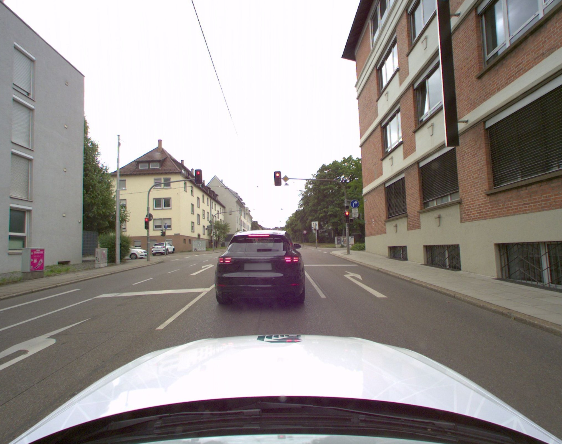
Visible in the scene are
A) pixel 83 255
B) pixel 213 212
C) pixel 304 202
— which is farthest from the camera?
pixel 213 212

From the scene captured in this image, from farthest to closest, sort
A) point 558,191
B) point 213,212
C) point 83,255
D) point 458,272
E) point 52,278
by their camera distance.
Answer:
point 213,212 > point 83,255 > point 52,278 > point 458,272 > point 558,191

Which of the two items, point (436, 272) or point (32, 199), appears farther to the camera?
point (32, 199)

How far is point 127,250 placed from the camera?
18.3 m

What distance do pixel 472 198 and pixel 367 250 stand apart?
35.5 ft

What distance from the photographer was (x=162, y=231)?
3715 cm

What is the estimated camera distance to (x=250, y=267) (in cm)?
539

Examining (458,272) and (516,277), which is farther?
(458,272)

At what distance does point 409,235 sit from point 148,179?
35663 millimetres

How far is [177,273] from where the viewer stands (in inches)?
470

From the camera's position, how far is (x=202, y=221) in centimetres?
4859

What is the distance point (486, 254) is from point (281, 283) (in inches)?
275

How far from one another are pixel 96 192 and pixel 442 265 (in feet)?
71.3

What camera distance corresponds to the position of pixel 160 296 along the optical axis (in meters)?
6.94

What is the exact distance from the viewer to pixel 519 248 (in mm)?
7726

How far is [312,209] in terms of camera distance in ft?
147

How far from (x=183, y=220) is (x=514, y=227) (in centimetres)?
3729

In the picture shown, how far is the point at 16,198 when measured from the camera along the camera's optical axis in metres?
13.3

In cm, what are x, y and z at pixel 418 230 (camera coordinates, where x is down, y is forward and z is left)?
(42, 1239, -624)

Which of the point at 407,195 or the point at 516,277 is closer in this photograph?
the point at 516,277

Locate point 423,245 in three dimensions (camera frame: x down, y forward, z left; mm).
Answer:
(1046, 12019, -6293)

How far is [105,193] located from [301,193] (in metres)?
39.4

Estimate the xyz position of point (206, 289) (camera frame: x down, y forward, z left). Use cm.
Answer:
(192, 759, 215)
